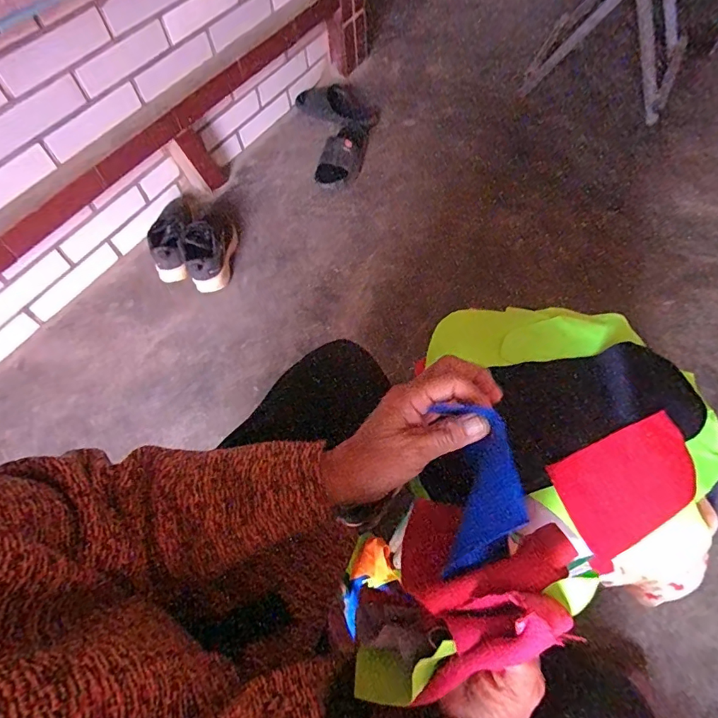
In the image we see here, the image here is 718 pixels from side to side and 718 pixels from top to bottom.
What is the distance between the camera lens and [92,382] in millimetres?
1012

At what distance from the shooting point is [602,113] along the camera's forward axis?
4.483 ft

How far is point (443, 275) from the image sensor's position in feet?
3.549

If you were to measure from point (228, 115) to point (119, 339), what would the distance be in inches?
26.66

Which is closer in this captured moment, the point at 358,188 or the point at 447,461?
the point at 447,461

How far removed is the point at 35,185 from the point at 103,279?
0.846 feet

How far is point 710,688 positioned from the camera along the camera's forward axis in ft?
2.286

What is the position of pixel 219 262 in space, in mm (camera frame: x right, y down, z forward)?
(-335, -231, 1077)

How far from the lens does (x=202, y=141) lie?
1184mm

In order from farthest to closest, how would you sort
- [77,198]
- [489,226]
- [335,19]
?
[335,19]
[489,226]
[77,198]

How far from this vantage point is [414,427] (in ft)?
0.991

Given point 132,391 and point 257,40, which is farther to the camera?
point 257,40

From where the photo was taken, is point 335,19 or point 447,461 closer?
point 447,461

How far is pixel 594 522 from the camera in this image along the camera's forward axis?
1.342ft

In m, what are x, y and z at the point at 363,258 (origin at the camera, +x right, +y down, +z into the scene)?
(0.012, -0.256, 1.146)

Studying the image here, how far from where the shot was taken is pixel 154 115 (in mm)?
1036

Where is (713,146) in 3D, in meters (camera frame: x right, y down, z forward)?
(1.006, -0.602, 1.269)

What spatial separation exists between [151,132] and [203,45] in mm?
252

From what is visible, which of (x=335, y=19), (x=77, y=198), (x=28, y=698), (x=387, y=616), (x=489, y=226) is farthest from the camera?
(x=335, y=19)

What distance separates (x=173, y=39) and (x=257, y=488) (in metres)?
1.121

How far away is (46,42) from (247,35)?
1.720ft

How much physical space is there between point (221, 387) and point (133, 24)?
774mm

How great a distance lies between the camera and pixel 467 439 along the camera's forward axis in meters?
0.300
